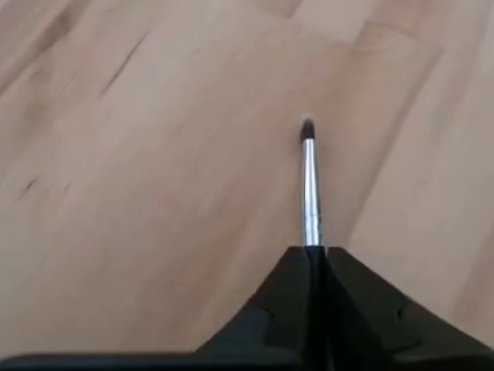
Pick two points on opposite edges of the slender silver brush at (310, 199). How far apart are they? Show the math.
Real size ≈ 3.0 cm
Opposite edges: (309, 119), (312, 246)
Size in the image = √((312 - 309)² + (246 - 119)²) = 127 px
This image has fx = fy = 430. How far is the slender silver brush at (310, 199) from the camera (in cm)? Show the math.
Distance from the camera = focal length × real size / size in the image = 430 × 3.0 / 127 = 10.2 cm
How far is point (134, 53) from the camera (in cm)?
10.4
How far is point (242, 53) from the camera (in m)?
0.11
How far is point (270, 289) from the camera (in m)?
0.08
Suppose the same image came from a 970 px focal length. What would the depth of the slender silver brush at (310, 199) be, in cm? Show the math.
Distance from the camera = focal length × real size / size in the image = 970 × 3.0 / 127 = 22.9 cm
